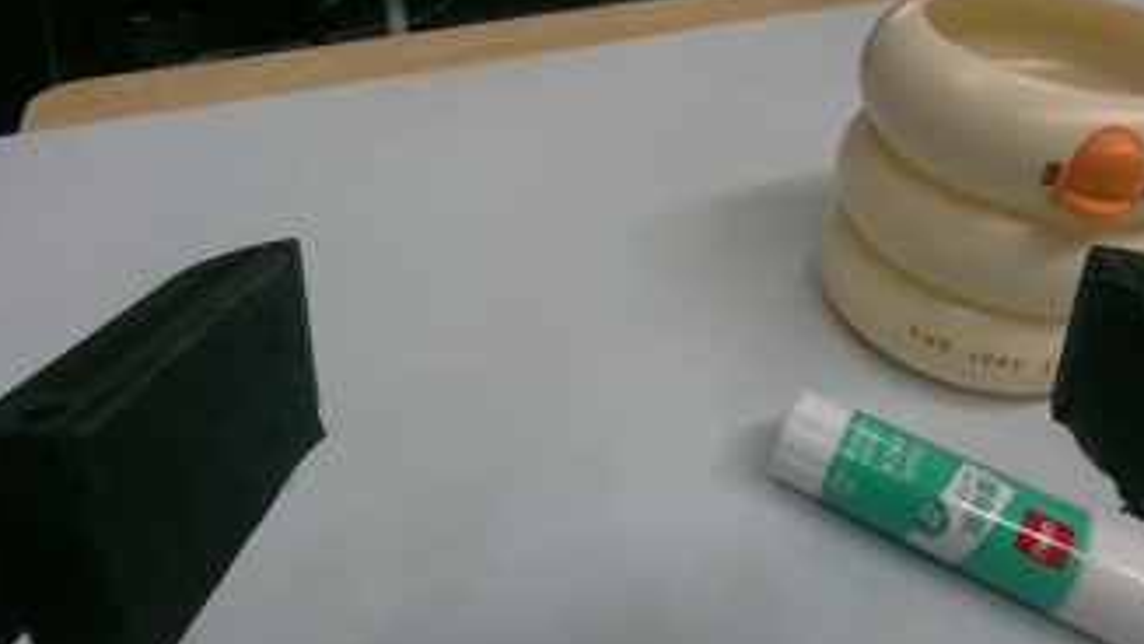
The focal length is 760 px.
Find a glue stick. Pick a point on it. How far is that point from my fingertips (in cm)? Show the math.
Where the fingertips would meet: at (677, 293), depth ≈ 11.4 cm
Glue stick: at (995, 523), depth ≈ 17.4 cm
Forward = object depth - fingertip depth = 17.4 - 11.4 = 6.0 cm
Right of the fingertips ≈ 7.9 cm
Down from the fingertips ≈ 5.7 cm
Distance = √(forward² + right² + down²) = √(6.0² + 7.9² + 5.7²) = 11.4 cm
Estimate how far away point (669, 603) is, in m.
0.180
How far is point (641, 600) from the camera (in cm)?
18.0
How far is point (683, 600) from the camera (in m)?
0.181
